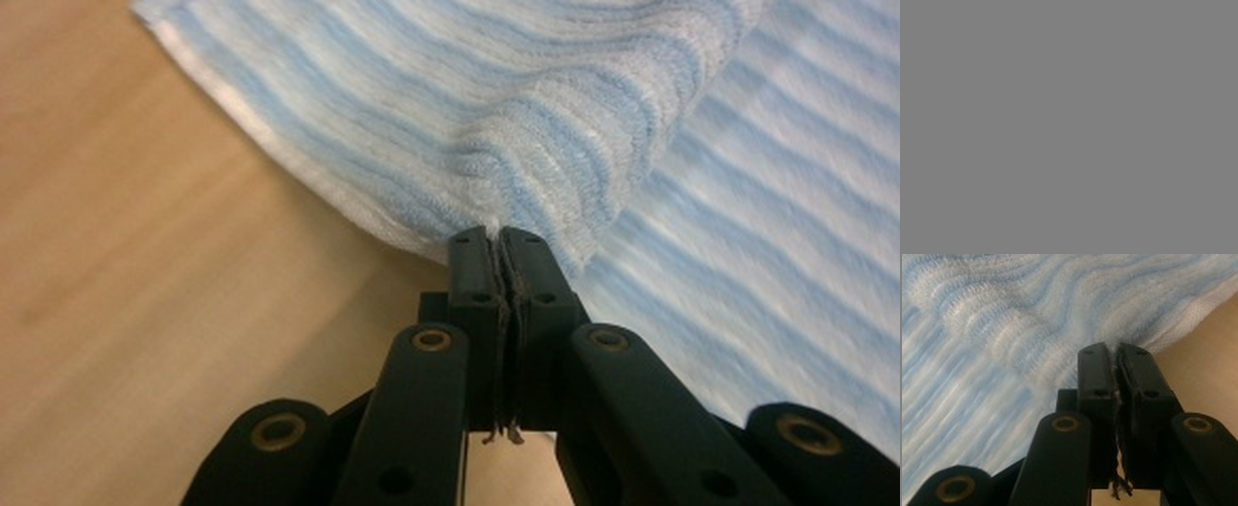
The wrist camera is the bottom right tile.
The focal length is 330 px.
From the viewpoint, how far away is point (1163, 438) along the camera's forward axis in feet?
0.256

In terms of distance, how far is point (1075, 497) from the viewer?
0.056 m

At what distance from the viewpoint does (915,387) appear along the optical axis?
0.158 meters

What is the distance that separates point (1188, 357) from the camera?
163 mm

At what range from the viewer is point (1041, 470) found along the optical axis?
0.202 feet

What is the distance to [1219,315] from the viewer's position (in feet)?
0.540

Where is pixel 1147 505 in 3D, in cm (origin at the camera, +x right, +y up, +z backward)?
(3.5, -5.7, -15.4)

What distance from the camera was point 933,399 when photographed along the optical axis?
156 mm

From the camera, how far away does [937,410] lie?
0.155 metres

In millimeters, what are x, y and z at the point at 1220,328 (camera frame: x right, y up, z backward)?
(76, 26, -164)

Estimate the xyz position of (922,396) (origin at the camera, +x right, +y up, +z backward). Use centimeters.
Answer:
(-6.9, -0.8, -15.7)

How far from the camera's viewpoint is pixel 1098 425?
0.264 feet
